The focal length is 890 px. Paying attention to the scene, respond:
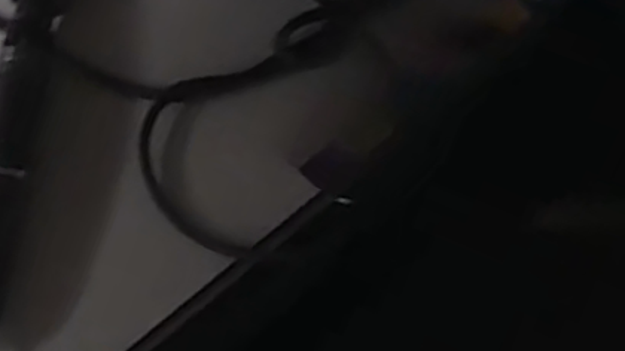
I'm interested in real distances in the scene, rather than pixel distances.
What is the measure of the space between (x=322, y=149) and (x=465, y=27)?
0.291 feet

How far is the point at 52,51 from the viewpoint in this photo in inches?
15.72

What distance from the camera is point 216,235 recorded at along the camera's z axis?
38.4cm

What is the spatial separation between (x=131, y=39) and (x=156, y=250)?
4.01 inches

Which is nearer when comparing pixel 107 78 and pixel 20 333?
pixel 20 333

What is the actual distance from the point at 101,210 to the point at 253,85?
0.291ft

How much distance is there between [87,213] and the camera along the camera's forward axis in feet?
1.265

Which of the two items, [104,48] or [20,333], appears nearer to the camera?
[20,333]

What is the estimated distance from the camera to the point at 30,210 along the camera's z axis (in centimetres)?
38.1

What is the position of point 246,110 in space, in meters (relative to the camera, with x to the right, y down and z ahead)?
(-0.030, -0.029, 0.401)

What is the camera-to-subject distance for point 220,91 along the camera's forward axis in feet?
1.323

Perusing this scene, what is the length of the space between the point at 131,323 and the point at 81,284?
0.093 feet

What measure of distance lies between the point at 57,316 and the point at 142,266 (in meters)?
0.041

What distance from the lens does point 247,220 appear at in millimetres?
386

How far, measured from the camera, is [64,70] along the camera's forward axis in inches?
15.74

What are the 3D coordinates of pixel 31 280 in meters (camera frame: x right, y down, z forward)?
(-0.120, 0.045, 0.372)

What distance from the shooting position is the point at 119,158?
39.3cm

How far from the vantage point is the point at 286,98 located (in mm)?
400

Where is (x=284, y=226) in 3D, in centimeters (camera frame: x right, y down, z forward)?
(-1.2, 2.3, 39.2)
